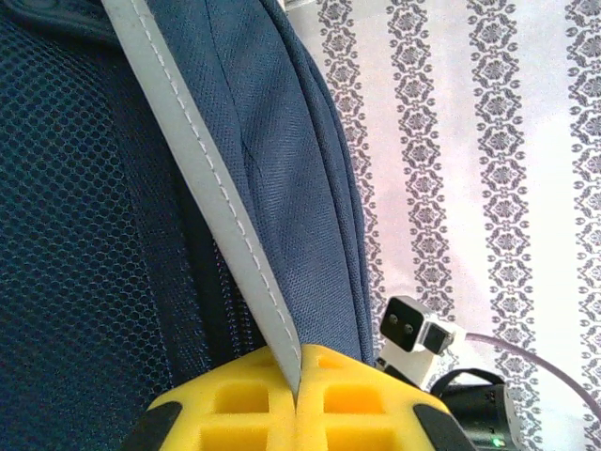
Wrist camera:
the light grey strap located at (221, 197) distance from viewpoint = 2.4 inches
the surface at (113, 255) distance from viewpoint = 3.2 inches
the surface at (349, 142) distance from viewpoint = 29.7 inches
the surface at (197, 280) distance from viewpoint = 3.5 inches
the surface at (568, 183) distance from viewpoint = 23.7 inches
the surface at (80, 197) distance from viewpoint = 3.1 inches
